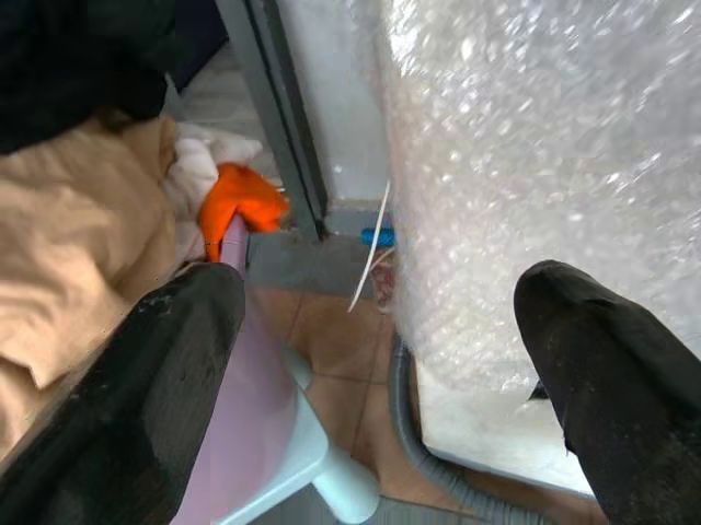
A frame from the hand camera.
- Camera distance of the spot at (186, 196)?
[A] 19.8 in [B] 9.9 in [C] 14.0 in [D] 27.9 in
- C
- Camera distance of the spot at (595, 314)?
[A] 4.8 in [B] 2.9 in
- B
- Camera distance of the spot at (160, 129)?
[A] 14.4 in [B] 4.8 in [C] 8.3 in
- A
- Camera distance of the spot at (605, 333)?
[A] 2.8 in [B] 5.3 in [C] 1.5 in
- A
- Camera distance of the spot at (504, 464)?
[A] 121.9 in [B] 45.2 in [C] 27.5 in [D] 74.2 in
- C
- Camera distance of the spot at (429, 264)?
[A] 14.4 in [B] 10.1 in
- B
